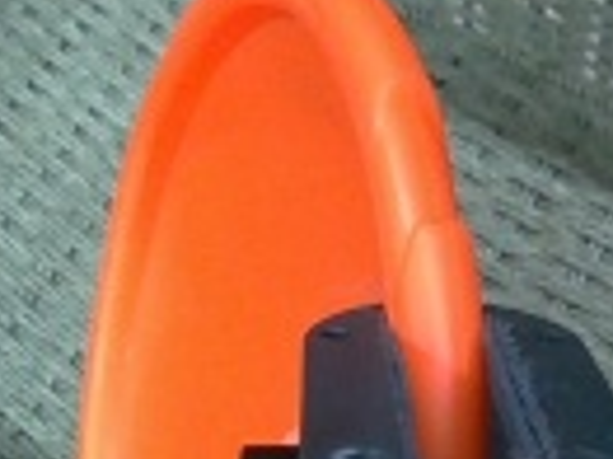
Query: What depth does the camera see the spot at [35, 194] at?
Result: 36.1 centimetres
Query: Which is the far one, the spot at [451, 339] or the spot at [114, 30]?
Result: The spot at [114, 30]
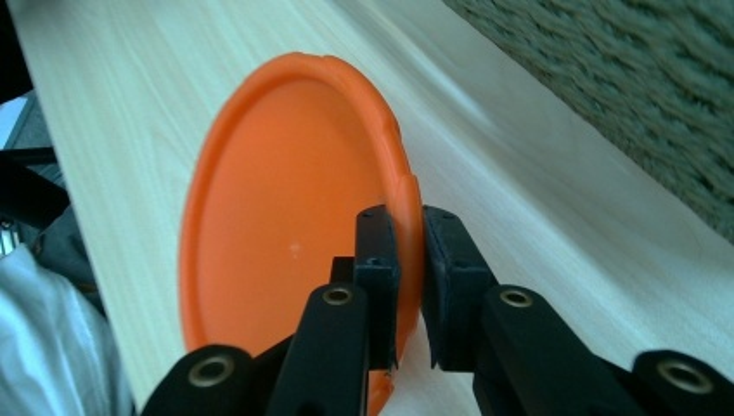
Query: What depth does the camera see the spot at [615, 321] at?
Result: 13.8 centimetres
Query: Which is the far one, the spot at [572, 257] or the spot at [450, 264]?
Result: The spot at [572, 257]
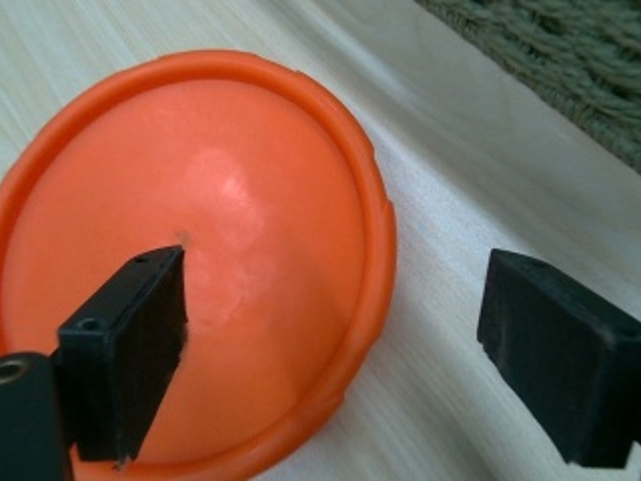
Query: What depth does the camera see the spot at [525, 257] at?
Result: 9.3 centimetres
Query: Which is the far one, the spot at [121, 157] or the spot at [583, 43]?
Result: The spot at [121, 157]
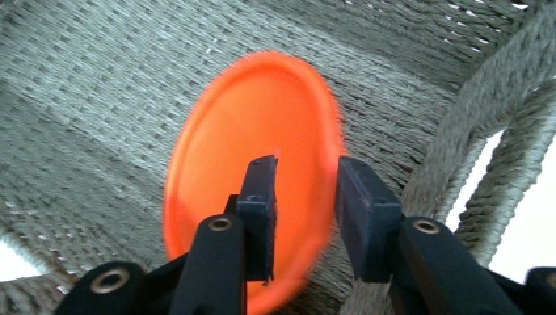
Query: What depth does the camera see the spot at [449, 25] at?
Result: 19.1 centimetres
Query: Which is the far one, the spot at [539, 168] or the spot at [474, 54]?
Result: The spot at [474, 54]
